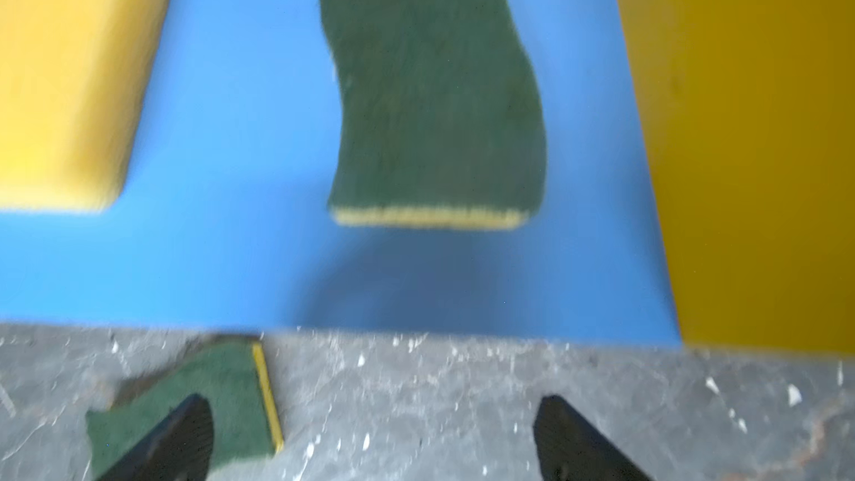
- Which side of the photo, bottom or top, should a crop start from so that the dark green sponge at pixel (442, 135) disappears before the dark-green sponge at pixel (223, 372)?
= top
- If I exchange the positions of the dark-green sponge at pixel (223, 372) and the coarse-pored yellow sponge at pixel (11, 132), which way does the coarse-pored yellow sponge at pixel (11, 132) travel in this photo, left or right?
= right
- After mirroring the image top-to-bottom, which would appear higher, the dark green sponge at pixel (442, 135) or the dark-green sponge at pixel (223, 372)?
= the dark-green sponge
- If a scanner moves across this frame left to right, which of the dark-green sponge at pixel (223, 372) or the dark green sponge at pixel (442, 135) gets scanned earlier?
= the dark-green sponge
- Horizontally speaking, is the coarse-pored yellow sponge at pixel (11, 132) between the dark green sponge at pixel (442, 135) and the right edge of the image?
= no
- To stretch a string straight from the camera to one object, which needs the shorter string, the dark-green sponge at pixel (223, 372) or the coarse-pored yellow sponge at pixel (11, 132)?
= the coarse-pored yellow sponge
